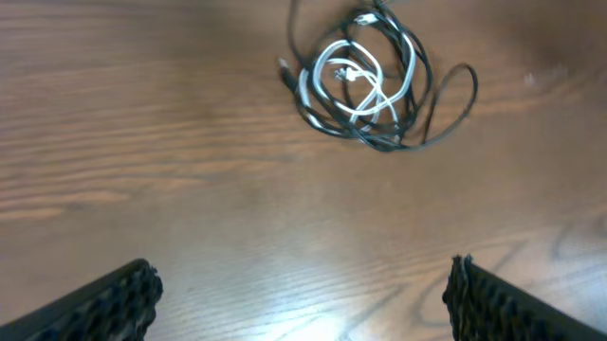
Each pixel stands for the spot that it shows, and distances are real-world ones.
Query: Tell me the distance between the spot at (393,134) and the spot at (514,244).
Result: I'd say 238 millimetres.
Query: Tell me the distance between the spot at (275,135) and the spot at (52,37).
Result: I'd say 251 millimetres.
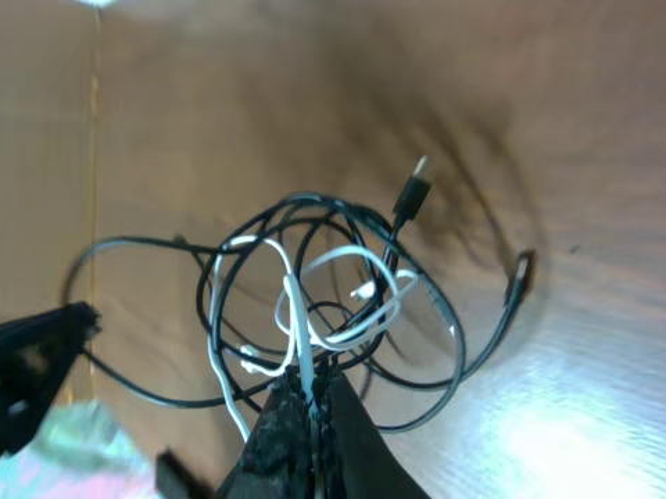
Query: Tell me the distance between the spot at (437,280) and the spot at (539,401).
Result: I'd say 106 millimetres.
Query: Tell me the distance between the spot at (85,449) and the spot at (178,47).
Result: I'd say 895 millimetres.
